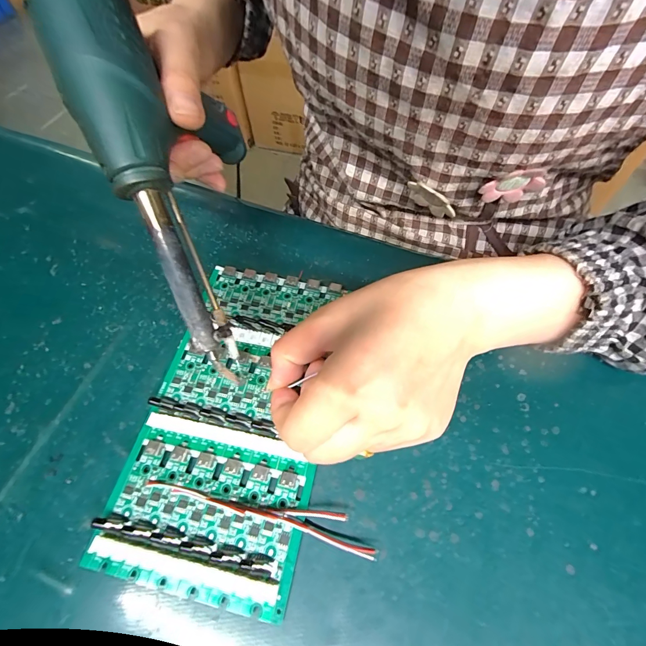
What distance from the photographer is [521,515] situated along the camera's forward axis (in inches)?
6.74

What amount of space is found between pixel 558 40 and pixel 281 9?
14.9cm

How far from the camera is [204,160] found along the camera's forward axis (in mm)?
218

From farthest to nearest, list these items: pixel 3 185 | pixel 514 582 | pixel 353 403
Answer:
1. pixel 3 185
2. pixel 514 582
3. pixel 353 403

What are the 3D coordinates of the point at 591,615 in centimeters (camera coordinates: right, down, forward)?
(12.5, 13.6, 15.2)

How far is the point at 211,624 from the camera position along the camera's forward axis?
0.158 metres

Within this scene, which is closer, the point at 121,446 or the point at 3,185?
the point at 121,446

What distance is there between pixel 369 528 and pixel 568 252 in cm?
17.9

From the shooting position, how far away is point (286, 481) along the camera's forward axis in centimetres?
17.9

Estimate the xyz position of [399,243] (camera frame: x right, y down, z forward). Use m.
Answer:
(0.069, -0.071, 0.295)

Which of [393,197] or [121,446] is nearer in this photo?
[121,446]

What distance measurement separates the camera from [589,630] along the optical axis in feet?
0.490

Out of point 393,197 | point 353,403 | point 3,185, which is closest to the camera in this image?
point 353,403

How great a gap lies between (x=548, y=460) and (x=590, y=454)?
0.025 metres

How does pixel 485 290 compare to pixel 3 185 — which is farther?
pixel 3 185

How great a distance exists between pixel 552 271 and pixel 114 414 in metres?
0.268

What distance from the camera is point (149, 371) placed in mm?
220

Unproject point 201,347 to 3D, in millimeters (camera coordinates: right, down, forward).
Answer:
(-63, 13, 175)

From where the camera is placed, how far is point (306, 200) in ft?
1.140

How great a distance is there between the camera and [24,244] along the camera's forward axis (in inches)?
10.89

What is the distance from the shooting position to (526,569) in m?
0.161

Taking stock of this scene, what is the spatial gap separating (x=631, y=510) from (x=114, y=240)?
38.5 centimetres

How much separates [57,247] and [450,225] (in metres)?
0.326
